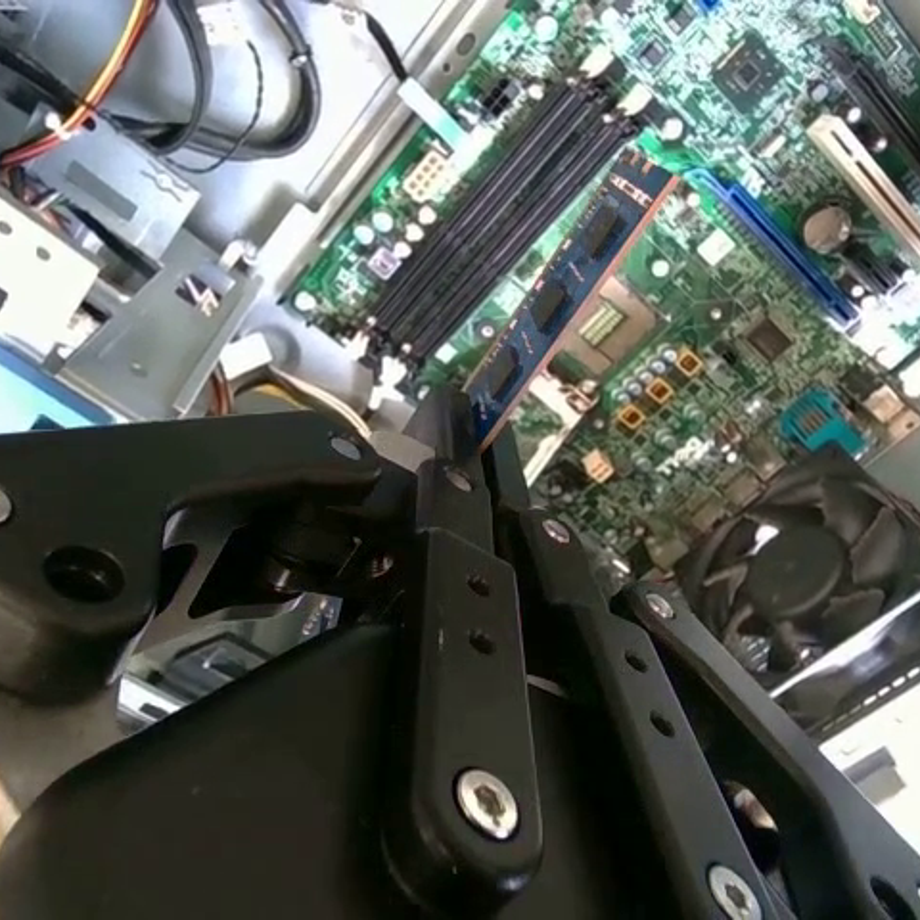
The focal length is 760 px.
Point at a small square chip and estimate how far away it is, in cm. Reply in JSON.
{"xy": [748, 71], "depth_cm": 29.9}
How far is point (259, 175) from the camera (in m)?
0.331
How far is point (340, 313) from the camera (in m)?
0.349
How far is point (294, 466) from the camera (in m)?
0.102
